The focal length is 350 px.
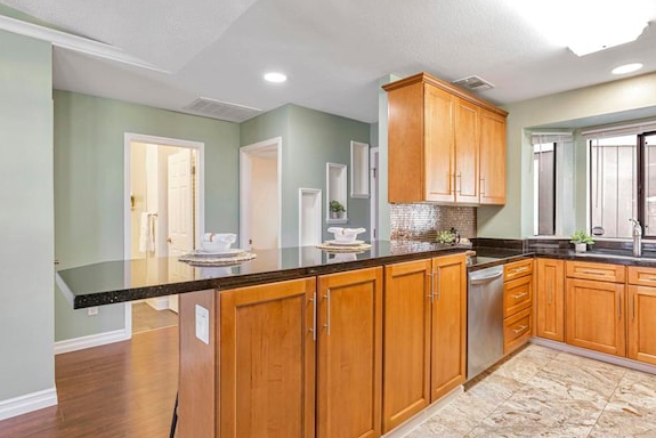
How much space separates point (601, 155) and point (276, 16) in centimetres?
370

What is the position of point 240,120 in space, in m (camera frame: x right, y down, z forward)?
(-1.16, -1.31, 4.64)

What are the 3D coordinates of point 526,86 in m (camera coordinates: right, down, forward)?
(1.92, -1.28, 3.35)

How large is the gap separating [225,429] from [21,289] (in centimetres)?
202

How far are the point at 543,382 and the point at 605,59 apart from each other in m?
2.60

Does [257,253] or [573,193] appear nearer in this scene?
[257,253]

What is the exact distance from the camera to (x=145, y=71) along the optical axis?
302 centimetres

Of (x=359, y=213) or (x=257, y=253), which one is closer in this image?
(x=257, y=253)

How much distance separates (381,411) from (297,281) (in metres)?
0.96

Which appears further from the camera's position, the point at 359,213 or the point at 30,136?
the point at 359,213

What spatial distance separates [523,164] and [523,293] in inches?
55.5

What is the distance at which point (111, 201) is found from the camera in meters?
3.79

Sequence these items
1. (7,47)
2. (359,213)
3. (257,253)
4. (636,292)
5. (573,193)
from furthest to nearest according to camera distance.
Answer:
(359,213), (573,193), (636,292), (7,47), (257,253)

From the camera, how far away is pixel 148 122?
4.05m

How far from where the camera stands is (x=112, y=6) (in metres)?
1.99

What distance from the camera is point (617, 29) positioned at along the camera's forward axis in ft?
7.26

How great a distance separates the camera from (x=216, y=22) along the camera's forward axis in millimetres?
2123

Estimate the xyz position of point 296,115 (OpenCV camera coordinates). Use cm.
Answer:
(-37, -121, 410)

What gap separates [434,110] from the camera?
293cm

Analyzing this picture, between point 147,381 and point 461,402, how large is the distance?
94.1 inches

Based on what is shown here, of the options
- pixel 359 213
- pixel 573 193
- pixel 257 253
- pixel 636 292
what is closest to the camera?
pixel 257 253

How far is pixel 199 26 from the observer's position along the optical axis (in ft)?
7.21

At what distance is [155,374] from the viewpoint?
9.63 feet
